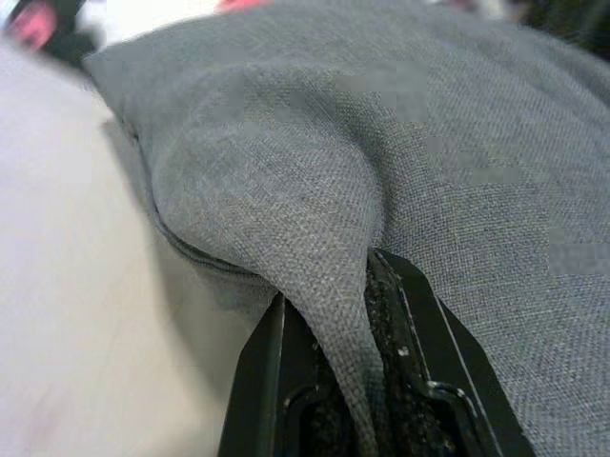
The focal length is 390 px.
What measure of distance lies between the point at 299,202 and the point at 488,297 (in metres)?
0.052

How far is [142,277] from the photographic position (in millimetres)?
209

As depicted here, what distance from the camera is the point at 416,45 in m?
0.151

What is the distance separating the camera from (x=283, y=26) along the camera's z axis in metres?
0.177

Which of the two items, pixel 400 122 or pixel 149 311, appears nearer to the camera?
pixel 400 122

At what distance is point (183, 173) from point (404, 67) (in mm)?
84

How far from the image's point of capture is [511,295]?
9.4 centimetres

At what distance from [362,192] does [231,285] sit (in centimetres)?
4.7

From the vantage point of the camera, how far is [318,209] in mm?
83

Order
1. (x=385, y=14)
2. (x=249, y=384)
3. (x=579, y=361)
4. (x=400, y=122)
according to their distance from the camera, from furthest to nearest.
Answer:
1. (x=385, y=14)
2. (x=400, y=122)
3. (x=579, y=361)
4. (x=249, y=384)

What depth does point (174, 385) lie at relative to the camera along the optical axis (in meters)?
0.187

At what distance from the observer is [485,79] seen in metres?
0.137

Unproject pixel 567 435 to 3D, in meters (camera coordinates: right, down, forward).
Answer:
(0.051, 0.041, 0.076)

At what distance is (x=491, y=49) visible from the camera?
0.154 meters

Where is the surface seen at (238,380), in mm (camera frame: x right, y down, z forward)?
(-11, 25, 63)

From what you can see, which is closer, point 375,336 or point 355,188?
point 375,336

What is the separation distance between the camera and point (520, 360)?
86 mm

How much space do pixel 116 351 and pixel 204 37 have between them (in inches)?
6.31

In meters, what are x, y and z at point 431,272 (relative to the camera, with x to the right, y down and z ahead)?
(0.031, 0.011, 0.099)

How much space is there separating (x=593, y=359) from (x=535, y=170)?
55 millimetres

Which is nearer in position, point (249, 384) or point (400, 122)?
point (249, 384)

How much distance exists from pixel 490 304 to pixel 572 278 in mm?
26

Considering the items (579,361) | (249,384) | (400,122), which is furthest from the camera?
(400,122)
